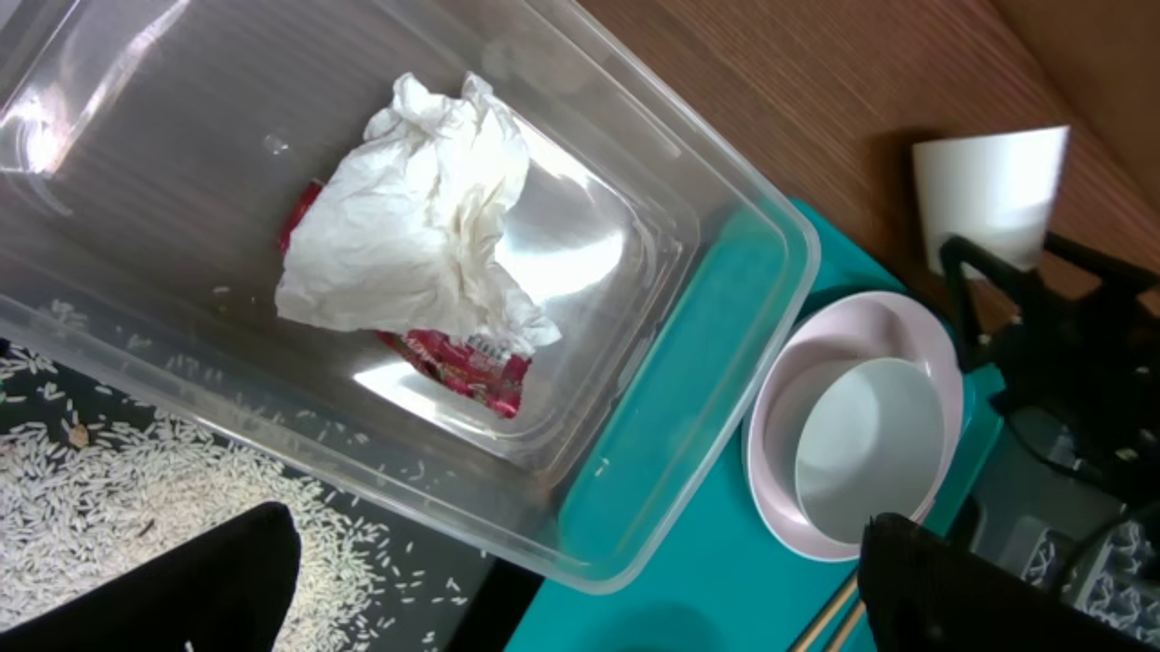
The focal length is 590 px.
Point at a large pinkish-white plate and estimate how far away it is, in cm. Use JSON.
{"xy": [876, 325], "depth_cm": 39.7}
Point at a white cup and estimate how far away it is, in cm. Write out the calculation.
Location: (988, 174)
Endpoints: (990, 136), (1004, 260)
Size in pixels = sqrt((1004 - 990)^2 + (260 - 136)^2) = 125 px
Real size: about 7.3 cm
Distance = focal length * real size / size in pixels = 590 * 7.3 / 125 = 34.5 cm
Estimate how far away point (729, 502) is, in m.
0.39
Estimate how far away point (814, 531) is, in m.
0.41
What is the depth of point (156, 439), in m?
0.27
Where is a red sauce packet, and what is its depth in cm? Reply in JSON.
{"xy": [477, 370], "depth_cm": 28.1}
